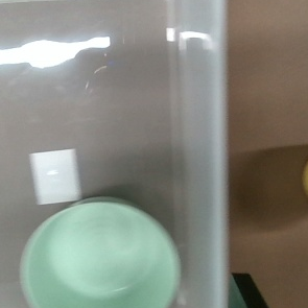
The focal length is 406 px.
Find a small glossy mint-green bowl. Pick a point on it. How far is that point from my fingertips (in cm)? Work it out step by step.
Where the fingertips would meet: pixel (111, 295), depth: about 16.4 cm
Small glossy mint-green bowl: pixel (100, 269), depth: about 36.6 cm
Forward = object depth - fingertip depth = 36.6 - 16.4 = 20.2 cm
Right of the fingertips: about -2.2 cm
Down from the fingertips: about 5.3 cm
Total distance = sqrt(forward^2 + right^2 + down^2) = sqrt(20.2^2 + (-2.2)^2 + 5.3^2) = 21.0 cm
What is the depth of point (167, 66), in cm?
33.1
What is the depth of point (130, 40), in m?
0.33
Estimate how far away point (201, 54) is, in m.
0.27
